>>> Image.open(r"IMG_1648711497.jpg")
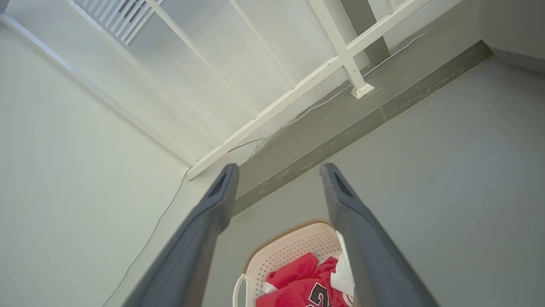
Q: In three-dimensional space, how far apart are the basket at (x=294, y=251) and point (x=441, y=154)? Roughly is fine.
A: 479 millimetres
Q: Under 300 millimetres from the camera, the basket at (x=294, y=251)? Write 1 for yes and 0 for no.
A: 0
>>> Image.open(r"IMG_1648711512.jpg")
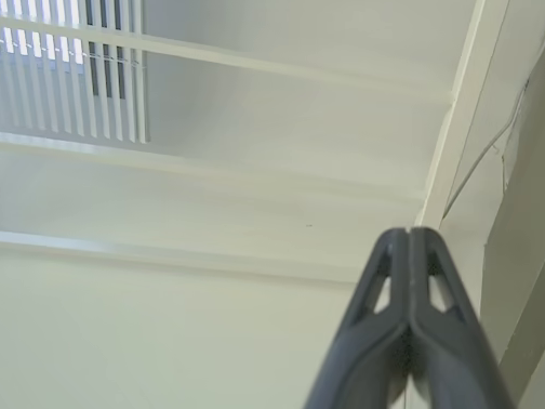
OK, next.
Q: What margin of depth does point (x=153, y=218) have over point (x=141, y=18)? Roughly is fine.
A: 198 millimetres
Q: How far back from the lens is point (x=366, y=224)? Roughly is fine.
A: 1125 millimetres
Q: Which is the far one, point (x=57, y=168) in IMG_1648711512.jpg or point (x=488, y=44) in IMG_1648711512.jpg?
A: point (x=57, y=168) in IMG_1648711512.jpg
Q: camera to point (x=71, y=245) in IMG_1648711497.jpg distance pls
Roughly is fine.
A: 781 millimetres
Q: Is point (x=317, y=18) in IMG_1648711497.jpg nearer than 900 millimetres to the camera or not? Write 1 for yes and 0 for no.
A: 1
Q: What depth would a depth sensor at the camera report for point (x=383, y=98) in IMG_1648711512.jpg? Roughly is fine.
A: 1093 millimetres
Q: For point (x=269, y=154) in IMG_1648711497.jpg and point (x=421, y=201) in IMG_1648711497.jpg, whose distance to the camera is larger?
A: point (x=269, y=154) in IMG_1648711497.jpg
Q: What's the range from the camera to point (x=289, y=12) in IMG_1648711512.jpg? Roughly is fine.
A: 1032 millimetres
